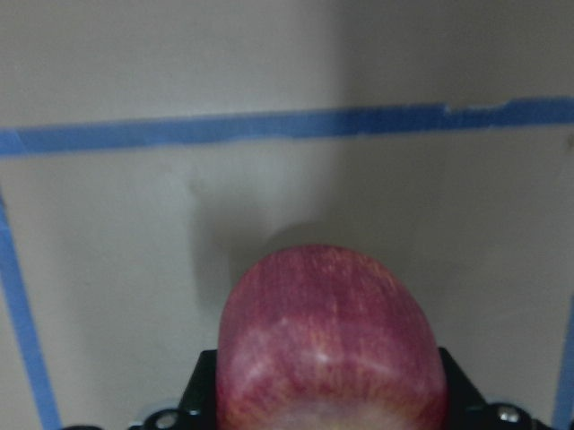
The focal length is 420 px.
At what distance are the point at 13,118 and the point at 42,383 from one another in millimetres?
113

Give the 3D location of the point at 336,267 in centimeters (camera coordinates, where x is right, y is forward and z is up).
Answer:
(1.5, 13.6, -1.7)

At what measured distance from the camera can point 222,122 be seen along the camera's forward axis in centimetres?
14.5

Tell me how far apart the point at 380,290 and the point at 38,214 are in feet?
0.417

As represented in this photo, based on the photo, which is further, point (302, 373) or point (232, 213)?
point (232, 213)

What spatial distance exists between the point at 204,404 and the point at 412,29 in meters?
0.133

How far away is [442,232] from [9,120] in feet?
0.530

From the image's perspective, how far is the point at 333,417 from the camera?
0.115 metres

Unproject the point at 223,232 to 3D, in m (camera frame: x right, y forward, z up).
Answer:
(-0.025, 0.158, -0.006)

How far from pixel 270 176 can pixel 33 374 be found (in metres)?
0.135

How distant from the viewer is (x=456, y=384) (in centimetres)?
12.3

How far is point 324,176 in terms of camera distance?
0.151 m

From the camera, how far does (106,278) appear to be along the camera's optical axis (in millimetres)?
163

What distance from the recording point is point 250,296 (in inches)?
5.30

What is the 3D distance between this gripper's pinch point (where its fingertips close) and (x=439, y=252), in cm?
6.3

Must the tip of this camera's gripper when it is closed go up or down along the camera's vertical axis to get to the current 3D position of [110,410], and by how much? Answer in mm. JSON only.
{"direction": "down", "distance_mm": 29}

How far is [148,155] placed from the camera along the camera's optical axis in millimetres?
148

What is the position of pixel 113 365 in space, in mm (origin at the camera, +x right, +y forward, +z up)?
(-75, 176, -63)

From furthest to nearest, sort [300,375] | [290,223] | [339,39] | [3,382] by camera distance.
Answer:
[3,382] → [290,223] → [339,39] → [300,375]

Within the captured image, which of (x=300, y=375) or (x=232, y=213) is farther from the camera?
(x=232, y=213)

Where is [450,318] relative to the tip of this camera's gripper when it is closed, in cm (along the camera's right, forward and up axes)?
(5.4, 1.1, 1.5)

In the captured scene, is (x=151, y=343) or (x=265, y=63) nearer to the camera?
(x=265, y=63)

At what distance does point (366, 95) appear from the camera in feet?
0.470

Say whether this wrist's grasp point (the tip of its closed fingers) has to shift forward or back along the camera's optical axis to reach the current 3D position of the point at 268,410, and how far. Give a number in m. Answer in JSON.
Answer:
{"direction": "back", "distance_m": 0.046}

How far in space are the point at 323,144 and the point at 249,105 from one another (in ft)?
0.095

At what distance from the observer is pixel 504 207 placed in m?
0.156

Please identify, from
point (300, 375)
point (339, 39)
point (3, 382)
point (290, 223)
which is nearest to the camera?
point (300, 375)
